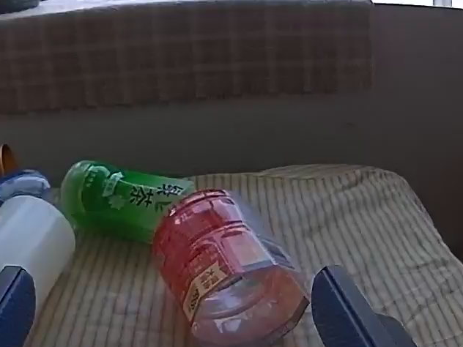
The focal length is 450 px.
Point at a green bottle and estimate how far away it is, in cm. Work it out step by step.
Location: (102, 198)
Edges: (117, 236), (131, 171)
Size in pixels = √((131 − 117)² + (236 − 171)²) = 66 px
Real size ≈ 5.9 cm
Depth = focal length × real size / size in pixels = 450 × 5.9 / 66 = 40.2 cm
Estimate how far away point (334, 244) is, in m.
0.38
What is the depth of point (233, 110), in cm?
59.2
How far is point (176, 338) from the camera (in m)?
0.29
